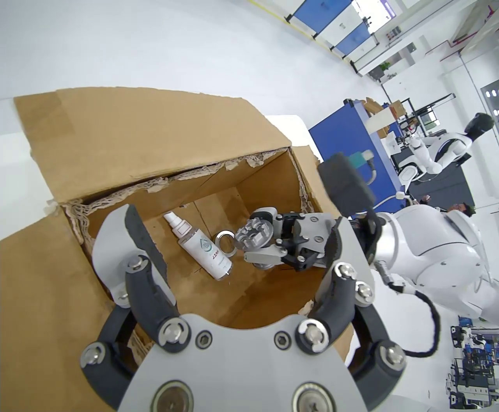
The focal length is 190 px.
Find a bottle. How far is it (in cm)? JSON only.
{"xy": [198, 245], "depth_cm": 28.9}
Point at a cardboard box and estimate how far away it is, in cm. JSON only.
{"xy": [210, 159], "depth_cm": 19.0}
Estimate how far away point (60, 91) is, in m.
0.14
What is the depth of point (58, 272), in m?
0.10
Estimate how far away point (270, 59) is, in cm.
245.0
